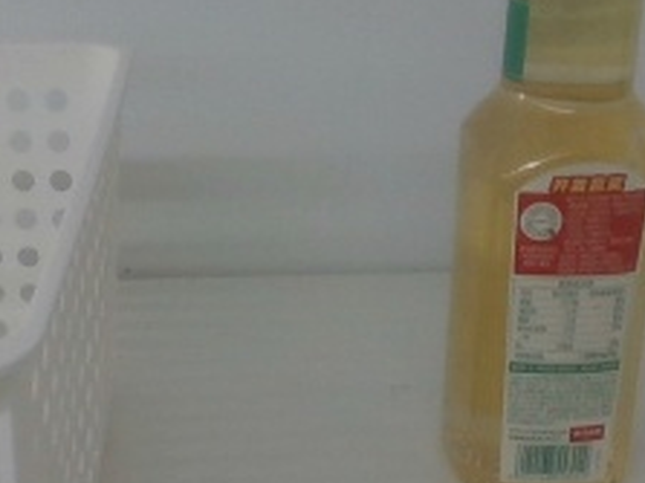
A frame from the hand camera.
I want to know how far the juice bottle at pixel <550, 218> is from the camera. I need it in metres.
about 0.418 metres
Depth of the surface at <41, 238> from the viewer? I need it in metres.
about 0.519 metres
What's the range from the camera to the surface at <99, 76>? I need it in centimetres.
about 48.7 centimetres
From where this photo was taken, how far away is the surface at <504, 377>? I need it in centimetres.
about 44.9 centimetres
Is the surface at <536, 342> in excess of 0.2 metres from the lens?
yes
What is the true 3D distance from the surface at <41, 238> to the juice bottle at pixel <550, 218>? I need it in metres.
about 0.210 metres
